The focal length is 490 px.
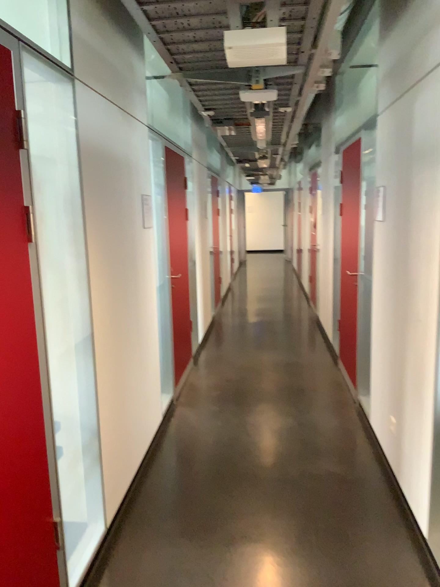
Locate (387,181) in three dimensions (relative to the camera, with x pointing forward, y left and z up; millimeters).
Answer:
(2701, -929, 584)

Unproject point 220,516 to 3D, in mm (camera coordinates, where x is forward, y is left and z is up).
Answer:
(2572, -5, -1202)

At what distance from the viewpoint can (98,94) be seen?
232cm

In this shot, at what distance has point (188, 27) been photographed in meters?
2.07

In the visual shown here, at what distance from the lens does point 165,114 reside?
3.82 m

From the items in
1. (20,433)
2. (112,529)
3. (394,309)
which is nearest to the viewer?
(20,433)

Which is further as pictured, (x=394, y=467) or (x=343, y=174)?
(x=343, y=174)

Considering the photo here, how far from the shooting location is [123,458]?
2.73 m

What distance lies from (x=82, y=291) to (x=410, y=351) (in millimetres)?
1607

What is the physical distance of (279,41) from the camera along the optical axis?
2.09 m

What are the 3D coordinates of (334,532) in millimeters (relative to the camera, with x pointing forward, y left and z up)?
(2418, -571, -1210)

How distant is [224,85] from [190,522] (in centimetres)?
247

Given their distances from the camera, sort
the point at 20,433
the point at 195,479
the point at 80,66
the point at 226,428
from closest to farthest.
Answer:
1. the point at 20,433
2. the point at 80,66
3. the point at 195,479
4. the point at 226,428

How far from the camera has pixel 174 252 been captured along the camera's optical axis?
415 centimetres

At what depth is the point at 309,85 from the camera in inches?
117

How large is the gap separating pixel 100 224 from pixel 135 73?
3.88 ft

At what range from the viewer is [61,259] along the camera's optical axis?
6.21ft

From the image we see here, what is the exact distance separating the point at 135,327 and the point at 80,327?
0.76 metres

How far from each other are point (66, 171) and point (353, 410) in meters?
2.87

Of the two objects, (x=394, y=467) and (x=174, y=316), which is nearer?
(x=394, y=467)

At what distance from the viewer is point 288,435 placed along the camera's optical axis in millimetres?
3445

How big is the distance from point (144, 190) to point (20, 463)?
1.94 m
